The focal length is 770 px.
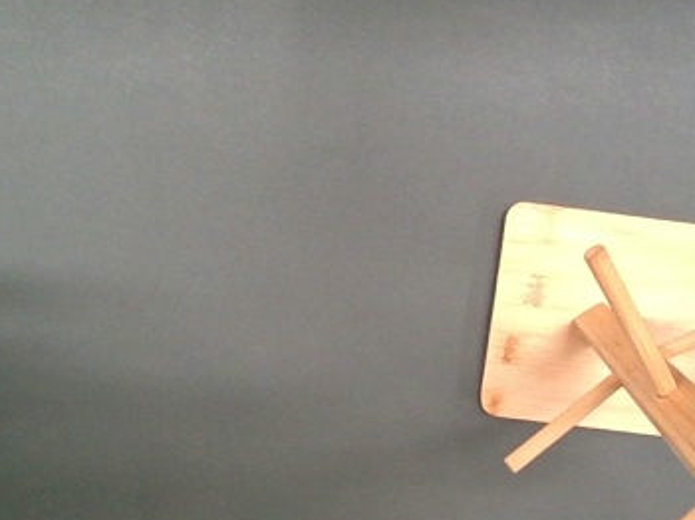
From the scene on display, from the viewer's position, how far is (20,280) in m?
0.61

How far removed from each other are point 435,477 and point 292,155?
26.6 cm

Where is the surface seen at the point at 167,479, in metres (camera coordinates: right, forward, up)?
(-0.141, 0.610, -0.174)

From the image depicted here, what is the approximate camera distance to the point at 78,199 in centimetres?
59.3

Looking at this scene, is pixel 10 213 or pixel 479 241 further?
pixel 10 213

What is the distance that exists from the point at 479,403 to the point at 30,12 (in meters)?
0.43

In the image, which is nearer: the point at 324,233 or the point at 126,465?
the point at 324,233

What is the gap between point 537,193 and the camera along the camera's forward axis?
550mm

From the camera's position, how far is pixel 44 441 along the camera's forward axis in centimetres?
61.9

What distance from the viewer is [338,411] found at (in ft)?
1.93

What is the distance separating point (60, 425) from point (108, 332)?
0.09m

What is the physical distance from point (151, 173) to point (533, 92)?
28.1 cm

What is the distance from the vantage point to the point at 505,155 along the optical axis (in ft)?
1.81

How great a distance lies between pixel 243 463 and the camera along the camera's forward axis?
1.972 feet

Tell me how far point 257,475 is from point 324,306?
0.15 meters

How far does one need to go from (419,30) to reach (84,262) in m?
0.30

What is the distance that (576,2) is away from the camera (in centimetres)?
53.3

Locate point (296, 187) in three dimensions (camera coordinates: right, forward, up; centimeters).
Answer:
(-3.5, 57.2, 5.1)

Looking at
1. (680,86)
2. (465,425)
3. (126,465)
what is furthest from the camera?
(126,465)

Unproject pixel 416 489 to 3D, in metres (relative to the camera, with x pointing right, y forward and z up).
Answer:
(0.053, 0.586, -0.179)

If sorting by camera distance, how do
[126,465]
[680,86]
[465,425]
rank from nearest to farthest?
[680,86], [465,425], [126,465]

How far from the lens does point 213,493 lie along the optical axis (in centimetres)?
60.7

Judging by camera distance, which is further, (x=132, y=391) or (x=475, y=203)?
(x=132, y=391)
